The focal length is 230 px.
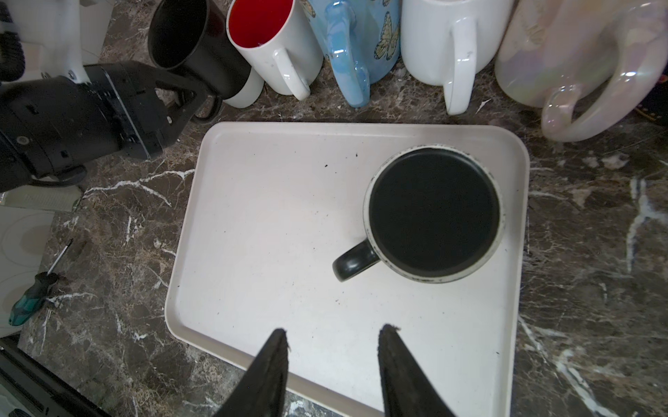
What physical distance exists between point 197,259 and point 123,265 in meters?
0.156

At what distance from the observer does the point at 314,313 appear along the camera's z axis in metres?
0.252

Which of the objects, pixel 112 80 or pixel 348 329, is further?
pixel 348 329

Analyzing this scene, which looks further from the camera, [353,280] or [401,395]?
[353,280]

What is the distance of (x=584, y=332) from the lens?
183 millimetres

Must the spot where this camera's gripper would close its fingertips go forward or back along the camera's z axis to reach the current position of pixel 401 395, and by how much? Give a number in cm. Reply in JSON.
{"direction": "back", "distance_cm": 2.9}

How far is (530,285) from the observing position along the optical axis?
0.649 feet

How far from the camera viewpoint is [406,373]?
68mm

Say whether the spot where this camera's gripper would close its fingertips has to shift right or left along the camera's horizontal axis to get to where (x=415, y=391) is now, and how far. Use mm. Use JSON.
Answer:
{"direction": "right", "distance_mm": 23}

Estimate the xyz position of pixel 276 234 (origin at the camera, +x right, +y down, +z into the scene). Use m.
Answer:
(-0.069, 0.032, 0.281)

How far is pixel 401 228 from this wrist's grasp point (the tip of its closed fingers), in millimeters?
76

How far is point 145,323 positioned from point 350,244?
1.054 feet

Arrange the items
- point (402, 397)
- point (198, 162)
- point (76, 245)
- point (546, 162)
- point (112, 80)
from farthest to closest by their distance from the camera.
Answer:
point (76, 245) > point (198, 162) > point (546, 162) > point (112, 80) > point (402, 397)

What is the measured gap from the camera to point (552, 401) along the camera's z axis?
0.183m

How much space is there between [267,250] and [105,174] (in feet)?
1.202

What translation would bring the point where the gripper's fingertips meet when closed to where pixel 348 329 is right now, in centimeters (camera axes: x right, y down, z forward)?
(1.6, 6.7, 14.4)

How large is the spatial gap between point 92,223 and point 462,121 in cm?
58.6

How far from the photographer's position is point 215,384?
281mm

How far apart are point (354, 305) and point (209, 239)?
209mm

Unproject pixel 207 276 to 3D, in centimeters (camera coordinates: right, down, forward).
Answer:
(-16.5, 8.6, 30.5)

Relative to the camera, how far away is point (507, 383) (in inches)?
7.18

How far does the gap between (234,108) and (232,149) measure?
6.1 centimetres

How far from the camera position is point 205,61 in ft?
0.821

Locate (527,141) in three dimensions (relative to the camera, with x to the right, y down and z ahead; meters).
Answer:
(0.179, -0.056, 0.215)

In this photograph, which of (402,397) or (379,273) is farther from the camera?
(379,273)

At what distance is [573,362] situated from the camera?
18.2 cm

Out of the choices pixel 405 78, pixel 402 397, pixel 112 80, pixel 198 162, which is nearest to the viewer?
pixel 402 397
